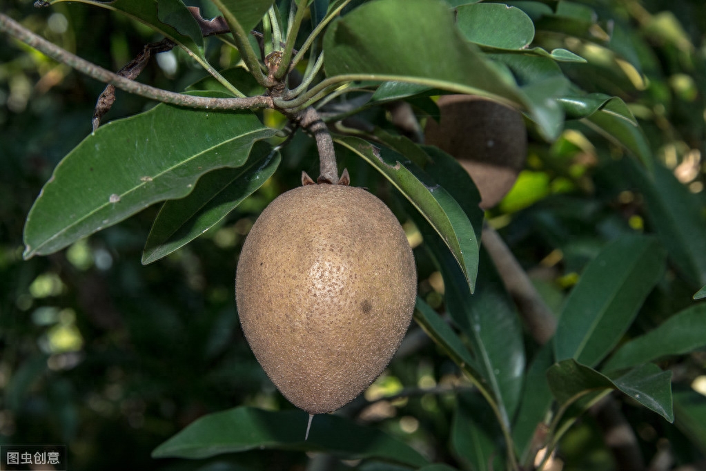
How far does the fruit stem at x=321, y=143 sit from the green leaf at x=136, y=169? [m] around 0.070 meters
how far between the brown fuzzy fruit at x=326, y=292 and the spot at pixel x=473, y=137
[m] around 0.149 meters
Who's closer to the camera, the spot at pixel x=569, y=23 or the brown fuzzy fruit at x=326, y=292? the brown fuzzy fruit at x=326, y=292
Estimate depth: the green leaf at x=136, y=169. [m] around 0.300 meters
distance camera the fruit stem at x=321, y=143
[m] around 0.340 meters
Determine whether the spot at pixel x=429, y=32 is positioned farther from the camera than the spot at pixel x=473, y=137. no
what depth is the spot at pixel x=76, y=201 at
[m] around 0.288 meters
